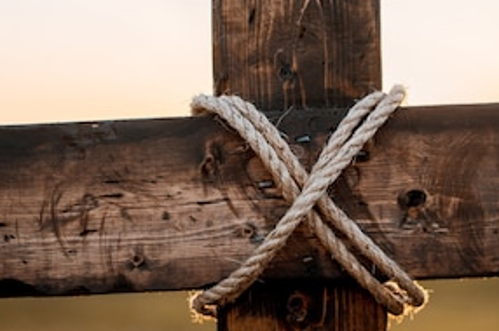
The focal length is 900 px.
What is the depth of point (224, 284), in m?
0.780
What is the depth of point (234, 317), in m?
0.819
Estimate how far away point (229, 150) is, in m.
0.803
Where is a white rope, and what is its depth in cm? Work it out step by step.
Pixel: (313, 201)
Edges: (241, 98), (395, 316)
Size in pixels = sqrt((395 - 241)^2 + (316 - 98)^2) = 267 px
Real size: about 23.0 cm
Distance = focal length * real size / size in pixels = 900 * 23.0 / 267 = 77.5 cm
